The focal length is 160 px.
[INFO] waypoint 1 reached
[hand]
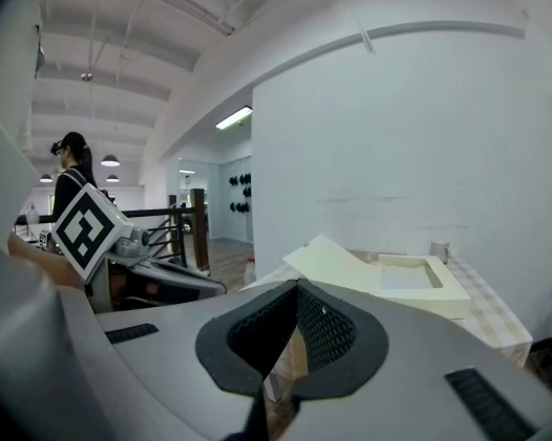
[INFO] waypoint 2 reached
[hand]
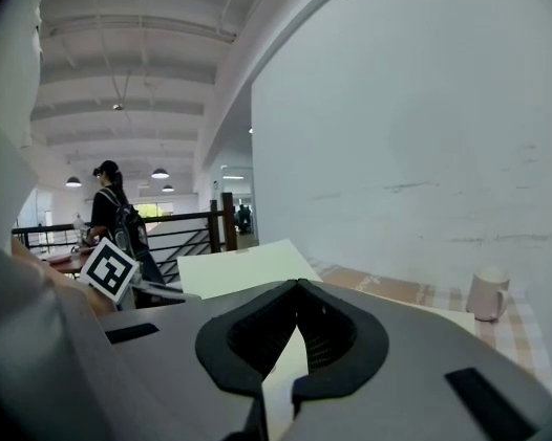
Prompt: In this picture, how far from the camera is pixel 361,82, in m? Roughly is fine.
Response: About 0.4 meters.

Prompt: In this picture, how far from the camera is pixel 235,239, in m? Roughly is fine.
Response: About 2.4 meters.

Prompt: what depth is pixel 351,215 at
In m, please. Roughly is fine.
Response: About 0.5 meters.

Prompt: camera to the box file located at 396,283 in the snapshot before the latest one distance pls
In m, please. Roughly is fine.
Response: About 0.4 meters.

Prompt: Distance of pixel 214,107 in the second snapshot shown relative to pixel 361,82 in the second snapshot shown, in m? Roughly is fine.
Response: About 2.8 meters.

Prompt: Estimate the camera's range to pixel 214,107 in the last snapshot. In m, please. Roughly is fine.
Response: About 2.3 meters.

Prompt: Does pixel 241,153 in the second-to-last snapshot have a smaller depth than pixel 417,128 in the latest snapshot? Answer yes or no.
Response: No.

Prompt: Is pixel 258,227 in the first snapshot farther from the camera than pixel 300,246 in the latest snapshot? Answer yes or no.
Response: Yes.

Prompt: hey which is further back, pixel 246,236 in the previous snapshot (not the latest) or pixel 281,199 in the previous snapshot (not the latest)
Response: Pixel 246,236 in the previous snapshot (not the latest).

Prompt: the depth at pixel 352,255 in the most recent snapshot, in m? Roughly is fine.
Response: About 0.5 meters.

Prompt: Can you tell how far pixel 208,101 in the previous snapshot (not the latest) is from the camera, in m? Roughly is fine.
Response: About 1.6 meters.

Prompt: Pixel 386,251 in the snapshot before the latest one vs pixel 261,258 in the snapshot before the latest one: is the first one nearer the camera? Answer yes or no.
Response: Yes.

